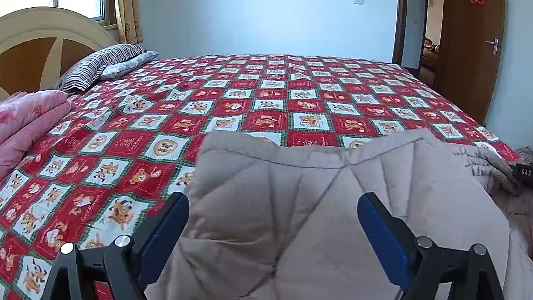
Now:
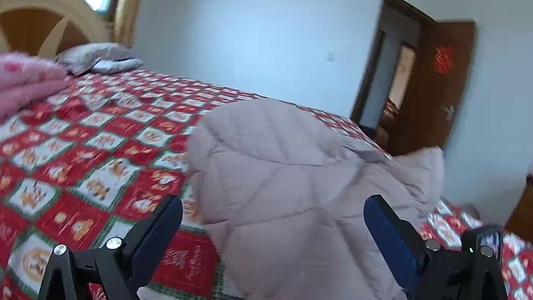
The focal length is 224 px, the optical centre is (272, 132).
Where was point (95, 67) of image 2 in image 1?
[102, 74]
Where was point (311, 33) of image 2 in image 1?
out of view
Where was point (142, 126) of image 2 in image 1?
[152, 135]
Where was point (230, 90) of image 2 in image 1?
[259, 57]
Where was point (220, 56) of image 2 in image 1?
[240, 24]
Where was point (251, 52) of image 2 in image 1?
[272, 12]
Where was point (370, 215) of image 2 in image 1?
on the gripper
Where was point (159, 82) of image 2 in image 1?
[176, 69]
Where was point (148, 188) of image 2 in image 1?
hidden
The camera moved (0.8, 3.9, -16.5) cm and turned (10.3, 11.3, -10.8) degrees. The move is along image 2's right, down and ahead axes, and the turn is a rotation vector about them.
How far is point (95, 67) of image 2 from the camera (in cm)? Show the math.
In image 1: (102, 74)
Lens distortion: too large to triangulate
Depth ≈ 90.3 cm
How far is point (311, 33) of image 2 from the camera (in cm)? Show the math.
In image 1: out of view, so can't triangulate
Depth ≈ 214.0 cm
